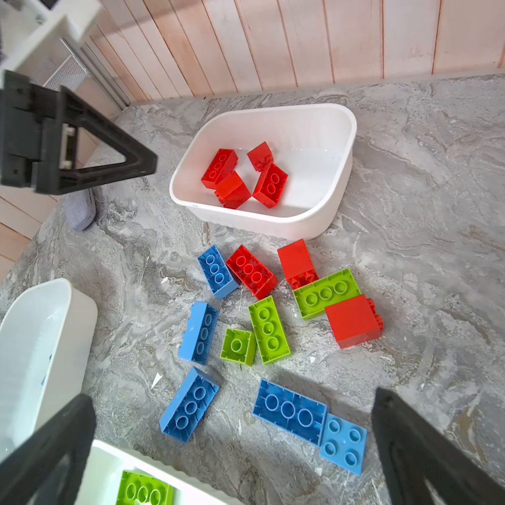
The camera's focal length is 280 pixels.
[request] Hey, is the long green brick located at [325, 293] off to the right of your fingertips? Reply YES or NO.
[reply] YES.
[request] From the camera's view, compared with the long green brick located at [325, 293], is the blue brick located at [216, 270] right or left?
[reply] Left.
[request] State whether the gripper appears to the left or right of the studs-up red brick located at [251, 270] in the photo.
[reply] Left.
